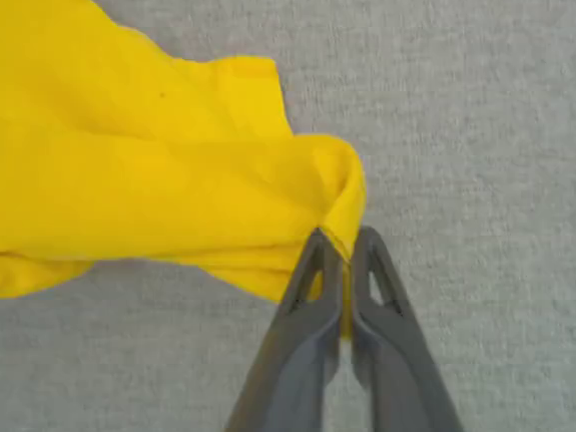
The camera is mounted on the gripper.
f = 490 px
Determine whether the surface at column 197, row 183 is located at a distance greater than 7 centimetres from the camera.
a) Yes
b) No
a
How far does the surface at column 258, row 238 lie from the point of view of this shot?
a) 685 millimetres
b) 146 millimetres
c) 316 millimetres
b
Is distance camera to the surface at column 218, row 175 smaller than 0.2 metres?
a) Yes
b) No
a
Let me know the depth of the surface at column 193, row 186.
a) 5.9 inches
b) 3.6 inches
a
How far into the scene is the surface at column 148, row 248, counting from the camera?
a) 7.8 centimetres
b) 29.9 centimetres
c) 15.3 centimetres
c
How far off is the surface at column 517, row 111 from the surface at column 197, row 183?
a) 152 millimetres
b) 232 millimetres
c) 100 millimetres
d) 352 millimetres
c
